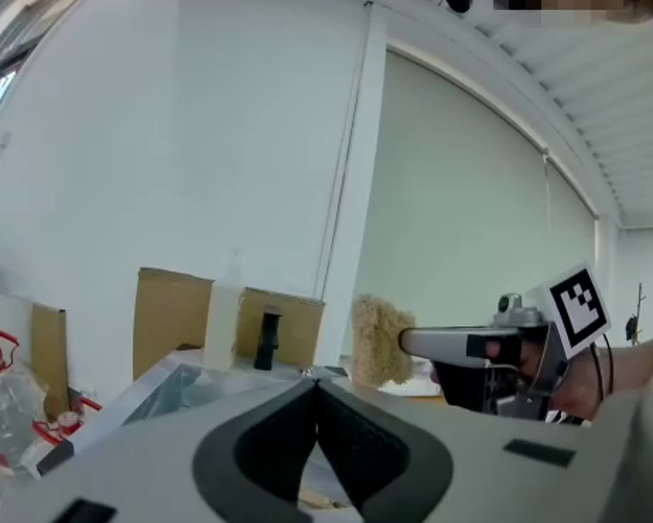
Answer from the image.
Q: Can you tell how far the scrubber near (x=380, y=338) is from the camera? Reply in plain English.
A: 0.18 m, roughly.
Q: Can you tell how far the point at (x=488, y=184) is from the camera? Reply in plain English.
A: 1.17 m, roughly.
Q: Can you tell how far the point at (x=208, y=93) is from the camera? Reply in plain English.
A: 0.63 m, roughly.
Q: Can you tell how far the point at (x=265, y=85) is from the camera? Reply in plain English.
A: 0.68 m, roughly.
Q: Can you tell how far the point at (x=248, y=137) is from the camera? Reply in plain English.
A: 0.66 m, roughly.
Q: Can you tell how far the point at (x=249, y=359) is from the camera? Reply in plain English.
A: 0.55 m, roughly.
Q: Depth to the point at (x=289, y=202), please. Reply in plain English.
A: Estimated at 0.68 m.
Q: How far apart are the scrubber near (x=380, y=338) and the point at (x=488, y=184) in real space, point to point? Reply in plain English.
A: Roughly 1.51 m in a straight line.
